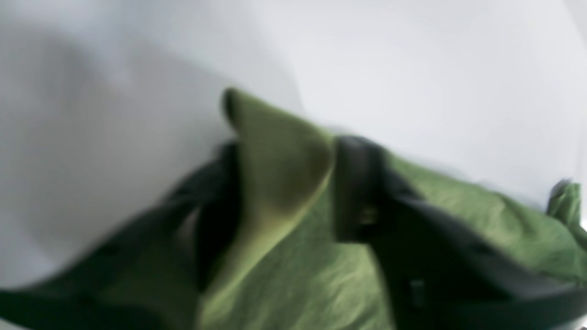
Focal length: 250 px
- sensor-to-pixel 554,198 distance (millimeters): 297
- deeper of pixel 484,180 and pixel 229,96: pixel 484,180
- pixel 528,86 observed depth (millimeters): 253
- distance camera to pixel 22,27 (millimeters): 81
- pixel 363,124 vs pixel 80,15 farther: pixel 363,124
